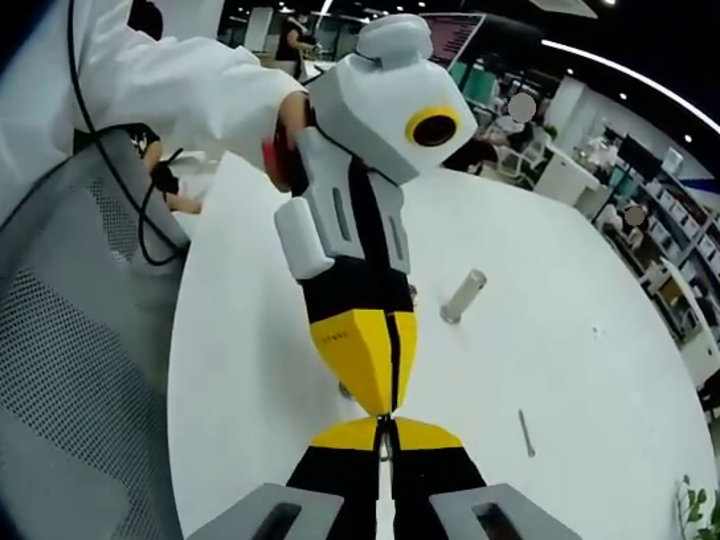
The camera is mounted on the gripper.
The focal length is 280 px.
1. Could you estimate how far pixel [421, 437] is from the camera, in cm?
Close to 8.6 centimetres.
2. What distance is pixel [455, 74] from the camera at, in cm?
Roughly 147.5 centimetres.
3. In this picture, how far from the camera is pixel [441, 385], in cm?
Approximately 23.5 centimetres.
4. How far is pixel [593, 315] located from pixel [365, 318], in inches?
Approximately 19.9 inches.
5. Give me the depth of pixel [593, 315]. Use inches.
The depth is 15.1 inches.
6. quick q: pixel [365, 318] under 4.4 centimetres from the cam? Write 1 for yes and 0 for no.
0
